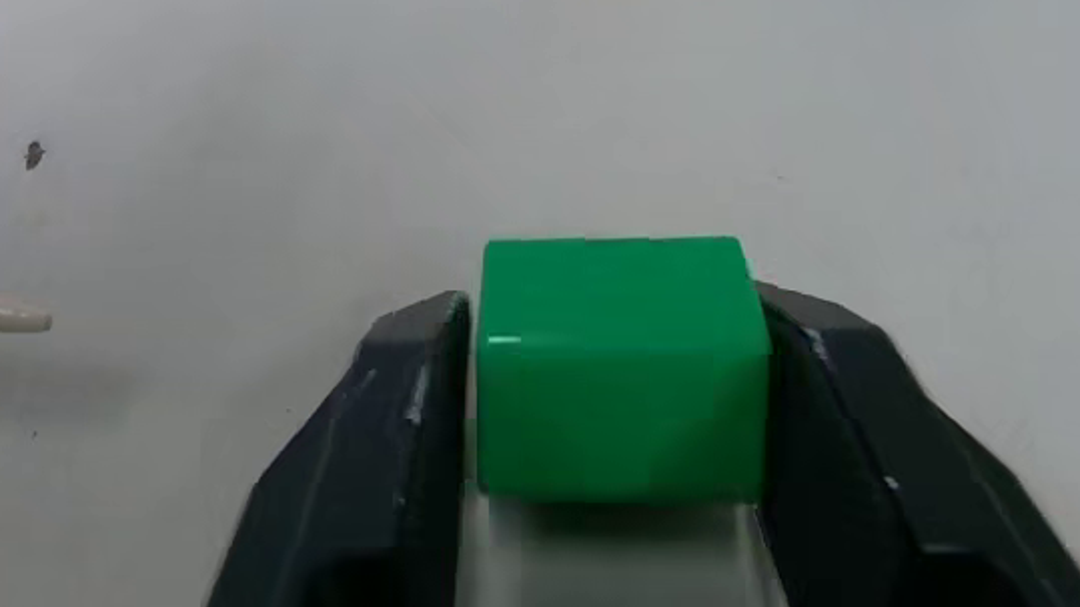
To grasp the green block, the gripper must open about 1.1 inches.
Measured from the camera, the green block is 3.1 inches away.
